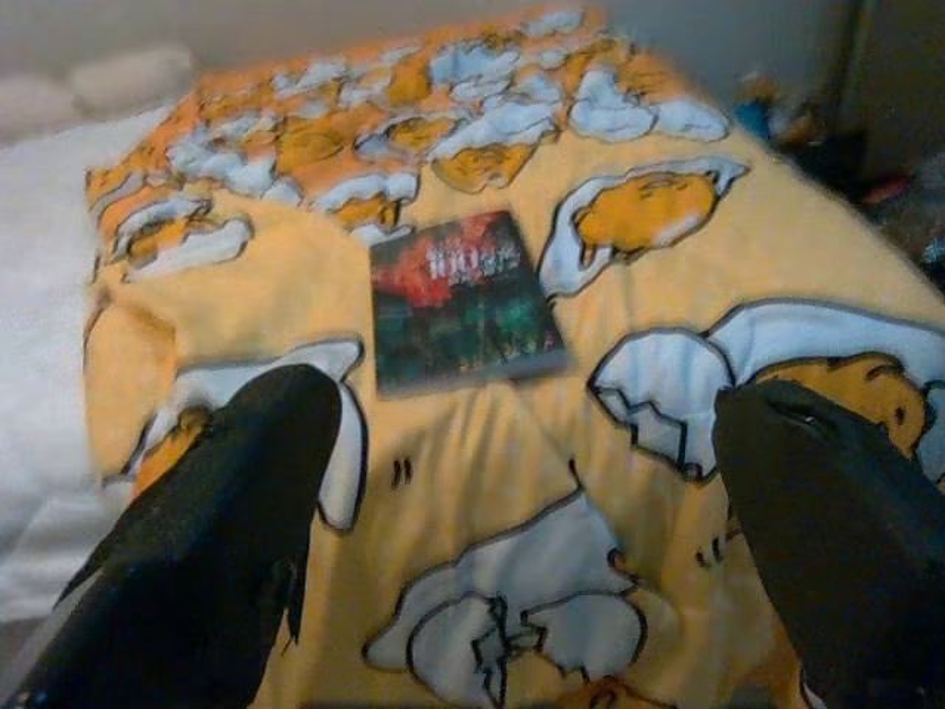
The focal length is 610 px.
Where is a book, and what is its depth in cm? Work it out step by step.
Location: (461, 300)
Edges: (374, 311), (541, 290)
Apparent span = sqrt((541 - 374)^2 + (311 - 290)^2) = 168 px
Actual span ≈ 13.7 cm
Distance from the camera = focal length * actual span / apparent span = 610 * 13.7 / 168 = 49.7 cm
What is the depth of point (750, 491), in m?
0.090
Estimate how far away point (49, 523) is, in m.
0.477
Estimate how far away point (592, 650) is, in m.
0.467
